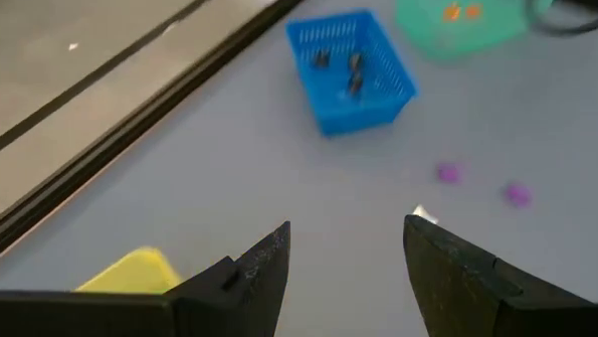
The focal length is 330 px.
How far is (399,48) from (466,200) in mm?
235

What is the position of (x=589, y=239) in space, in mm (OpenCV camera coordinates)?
(288, 71, 309)

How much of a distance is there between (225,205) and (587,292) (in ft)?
1.161

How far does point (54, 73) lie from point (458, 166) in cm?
192.2

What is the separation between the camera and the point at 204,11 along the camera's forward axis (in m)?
1.835

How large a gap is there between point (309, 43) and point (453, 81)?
19.5 centimetres

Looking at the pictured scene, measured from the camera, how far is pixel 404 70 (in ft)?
1.147

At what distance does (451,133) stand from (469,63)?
0.411ft

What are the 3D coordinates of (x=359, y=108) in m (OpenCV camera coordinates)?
(0.062, -0.062, 0.335)

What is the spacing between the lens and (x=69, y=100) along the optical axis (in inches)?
60.39

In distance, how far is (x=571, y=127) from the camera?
37.7 centimetres

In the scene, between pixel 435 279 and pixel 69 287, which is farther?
pixel 69 287

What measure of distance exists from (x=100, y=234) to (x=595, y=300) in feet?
1.556

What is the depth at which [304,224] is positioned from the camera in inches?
12.88

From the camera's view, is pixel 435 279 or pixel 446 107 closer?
pixel 435 279

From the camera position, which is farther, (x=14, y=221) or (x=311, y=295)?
(x=14, y=221)

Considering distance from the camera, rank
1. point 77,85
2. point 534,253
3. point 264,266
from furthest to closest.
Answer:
point 77,85 > point 534,253 > point 264,266

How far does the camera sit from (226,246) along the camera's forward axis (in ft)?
1.045

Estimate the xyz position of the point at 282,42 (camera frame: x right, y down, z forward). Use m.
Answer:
(-0.022, -0.177, 0.463)

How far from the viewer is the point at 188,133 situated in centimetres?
38.8

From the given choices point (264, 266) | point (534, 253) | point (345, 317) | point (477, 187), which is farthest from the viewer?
point (477, 187)

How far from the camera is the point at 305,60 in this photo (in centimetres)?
43.5

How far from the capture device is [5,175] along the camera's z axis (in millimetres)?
1333
